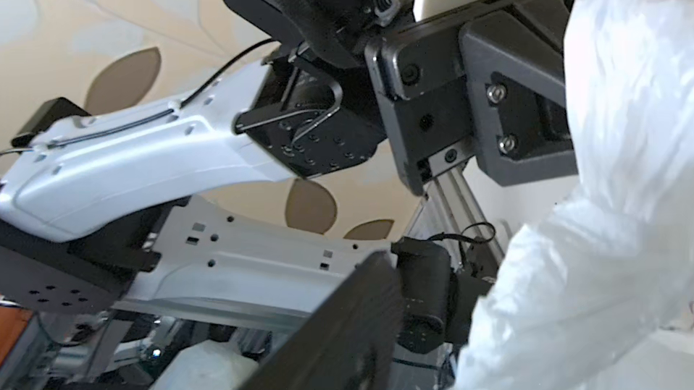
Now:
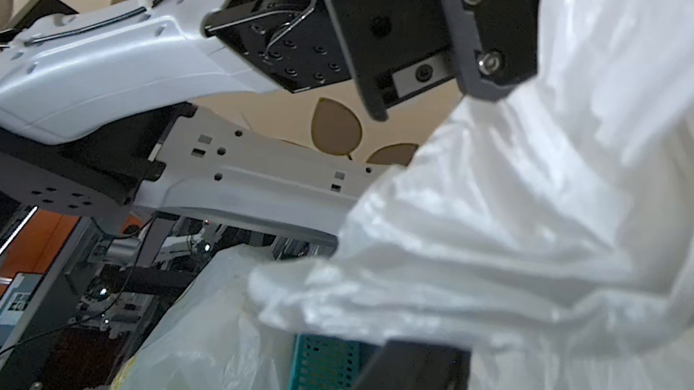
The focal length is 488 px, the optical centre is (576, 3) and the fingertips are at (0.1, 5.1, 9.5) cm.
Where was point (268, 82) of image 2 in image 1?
[284, 171]
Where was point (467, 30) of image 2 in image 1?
[491, 121]
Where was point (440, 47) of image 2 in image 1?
[464, 134]
